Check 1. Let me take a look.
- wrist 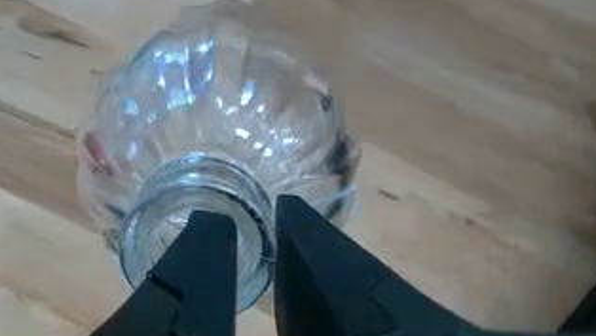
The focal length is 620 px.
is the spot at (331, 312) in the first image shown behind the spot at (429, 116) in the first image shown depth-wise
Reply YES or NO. NO
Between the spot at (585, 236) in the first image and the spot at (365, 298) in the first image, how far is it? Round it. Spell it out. twenty-seven centimetres
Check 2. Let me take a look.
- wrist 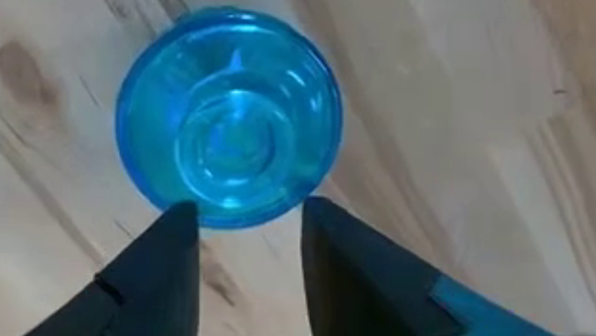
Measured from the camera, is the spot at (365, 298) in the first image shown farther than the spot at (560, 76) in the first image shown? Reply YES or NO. NO
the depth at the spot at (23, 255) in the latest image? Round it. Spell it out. twenty-seven centimetres
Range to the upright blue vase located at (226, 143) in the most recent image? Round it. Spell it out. seventeen centimetres
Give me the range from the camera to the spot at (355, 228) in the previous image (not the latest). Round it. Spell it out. thirty centimetres
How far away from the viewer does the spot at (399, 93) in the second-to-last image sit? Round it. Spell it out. twenty-eight centimetres
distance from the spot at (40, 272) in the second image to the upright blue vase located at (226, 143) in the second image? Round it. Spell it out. sixteen centimetres
